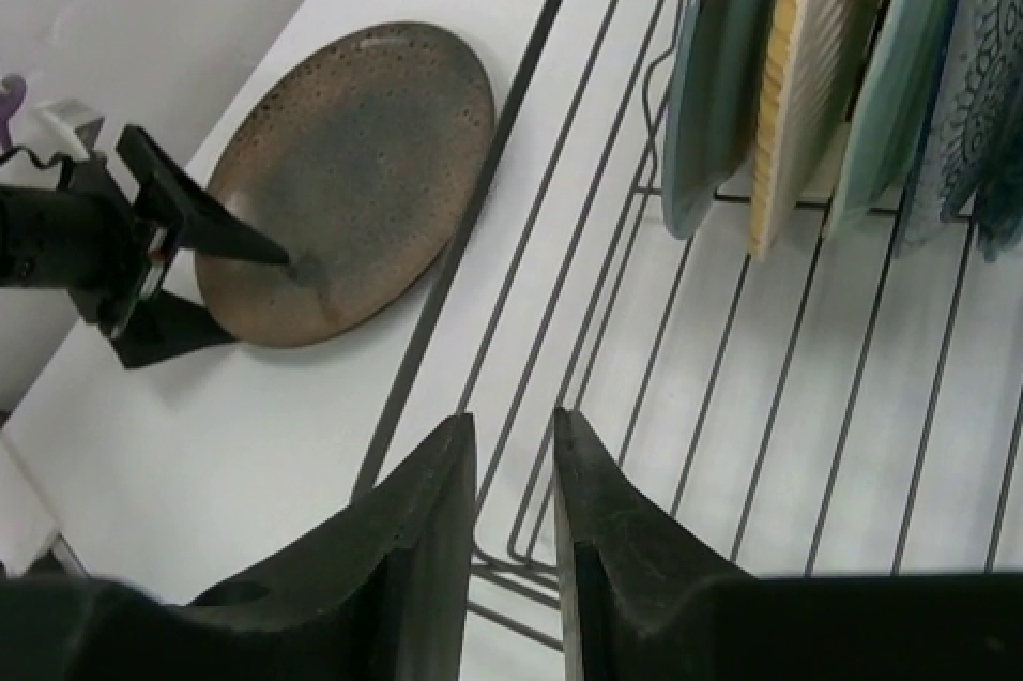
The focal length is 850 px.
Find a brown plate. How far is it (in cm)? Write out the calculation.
Location: (352, 165)
Endpoints: (227, 330), (458, 41)
Size in the image = √((458 - 227)² + (330 - 41)²) = 370 px
Actual size ≈ 24.2 cm
Distance = focal length · actual size / size in the image = 850 · 24.2 / 370 = 55.6 cm
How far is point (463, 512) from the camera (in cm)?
12.0
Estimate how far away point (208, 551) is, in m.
0.499
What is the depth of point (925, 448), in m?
0.333
